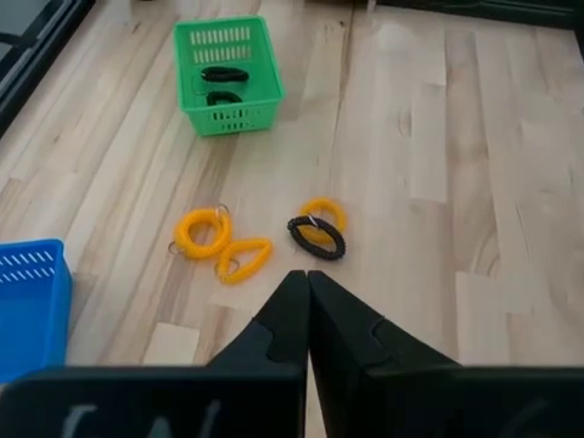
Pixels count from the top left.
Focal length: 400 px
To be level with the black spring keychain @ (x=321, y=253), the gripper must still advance 26 cm.
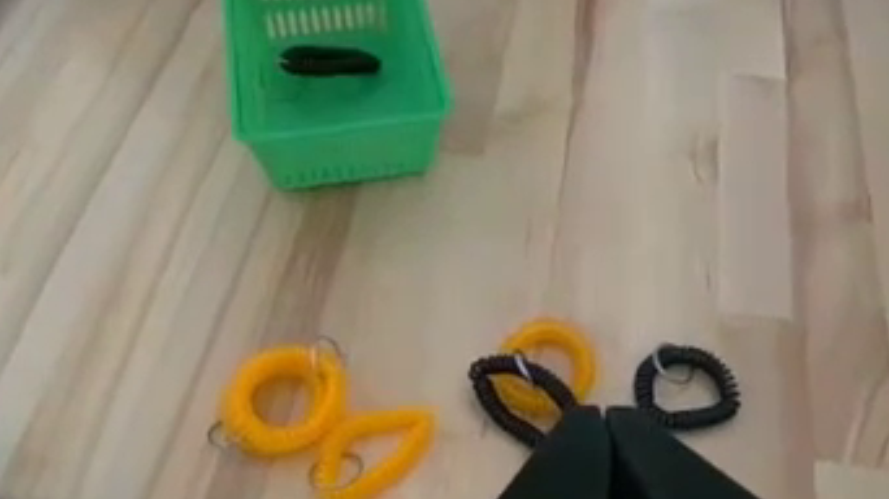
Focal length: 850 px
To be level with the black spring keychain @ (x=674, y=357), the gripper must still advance 30 cm.
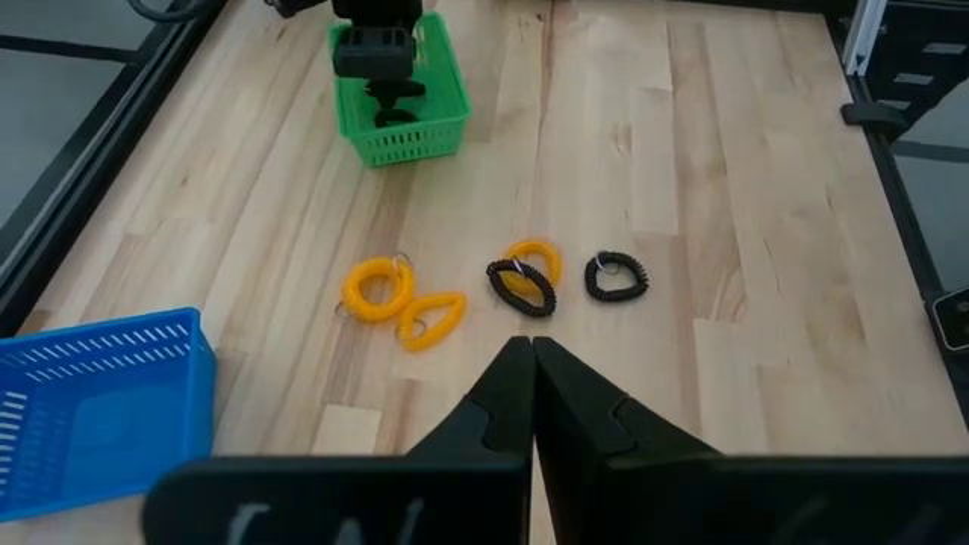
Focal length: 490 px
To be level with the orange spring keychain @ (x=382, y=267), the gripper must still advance 28 cm.
